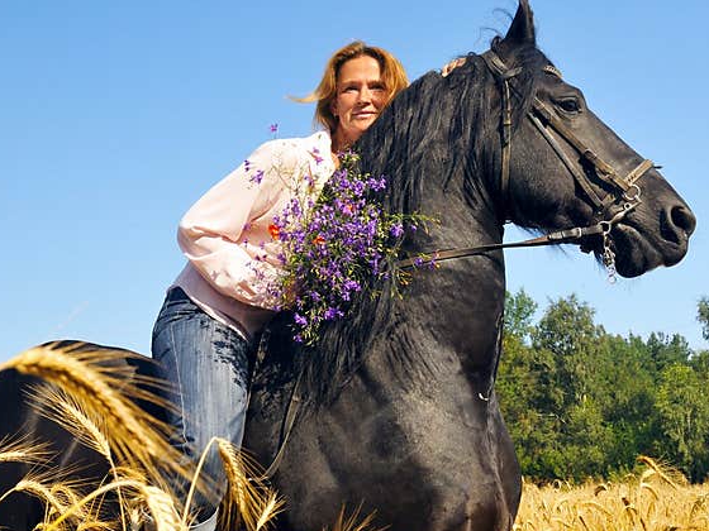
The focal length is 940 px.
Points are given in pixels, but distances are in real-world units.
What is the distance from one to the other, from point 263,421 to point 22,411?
1.38 m

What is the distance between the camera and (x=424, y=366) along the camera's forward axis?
4199 millimetres

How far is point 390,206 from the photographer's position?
4438 millimetres

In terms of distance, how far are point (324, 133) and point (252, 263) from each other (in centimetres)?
91

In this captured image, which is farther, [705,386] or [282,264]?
[705,386]

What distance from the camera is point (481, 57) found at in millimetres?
4776

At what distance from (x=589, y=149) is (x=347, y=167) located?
1.14 metres

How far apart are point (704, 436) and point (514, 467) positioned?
66.3 meters

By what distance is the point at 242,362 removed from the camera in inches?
169

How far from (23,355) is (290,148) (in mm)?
2544

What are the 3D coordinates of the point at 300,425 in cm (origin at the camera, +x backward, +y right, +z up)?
(-417, -24, -71)

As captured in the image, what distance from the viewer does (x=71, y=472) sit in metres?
4.37

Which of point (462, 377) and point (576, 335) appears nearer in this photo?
point (462, 377)

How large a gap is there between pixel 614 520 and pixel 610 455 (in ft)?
225

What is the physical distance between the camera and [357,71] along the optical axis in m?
5.27

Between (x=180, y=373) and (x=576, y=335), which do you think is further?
(x=576, y=335)

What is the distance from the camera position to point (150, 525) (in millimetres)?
3901

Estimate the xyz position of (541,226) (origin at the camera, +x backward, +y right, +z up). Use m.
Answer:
(-4.59, 0.89, 0.18)

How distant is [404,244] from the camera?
14.5ft

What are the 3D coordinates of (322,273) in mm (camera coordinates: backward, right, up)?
(-4256, -147, -37)

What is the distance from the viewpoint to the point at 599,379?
80558 millimetres
